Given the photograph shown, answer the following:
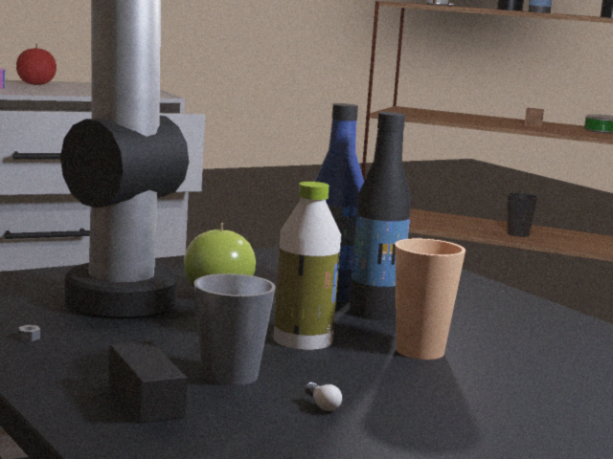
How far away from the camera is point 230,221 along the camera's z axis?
4.936 metres

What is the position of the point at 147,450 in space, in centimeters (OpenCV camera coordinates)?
(-12.4, 17.3, 84.7)

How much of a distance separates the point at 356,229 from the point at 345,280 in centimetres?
8.5

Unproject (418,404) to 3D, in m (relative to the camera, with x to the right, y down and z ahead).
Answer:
(0.101, 0.159, 0.982)

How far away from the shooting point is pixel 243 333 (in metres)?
0.981

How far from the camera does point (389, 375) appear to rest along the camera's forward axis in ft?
3.454

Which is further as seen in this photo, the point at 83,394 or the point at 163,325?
the point at 163,325

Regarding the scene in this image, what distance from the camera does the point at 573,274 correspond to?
439.8 cm

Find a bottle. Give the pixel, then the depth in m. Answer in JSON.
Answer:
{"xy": [307, 273], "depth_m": 1.093}

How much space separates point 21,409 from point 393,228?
1.549 feet

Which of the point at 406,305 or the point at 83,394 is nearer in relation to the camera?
the point at 83,394

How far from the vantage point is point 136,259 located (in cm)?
118.0

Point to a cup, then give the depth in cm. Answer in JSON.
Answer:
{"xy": [425, 295], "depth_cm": 108.4}

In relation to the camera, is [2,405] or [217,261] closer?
[2,405]

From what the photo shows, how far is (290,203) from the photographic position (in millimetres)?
5446

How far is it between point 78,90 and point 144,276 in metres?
1.134

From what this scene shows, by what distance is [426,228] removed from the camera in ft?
8.424

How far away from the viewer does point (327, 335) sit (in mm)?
1119
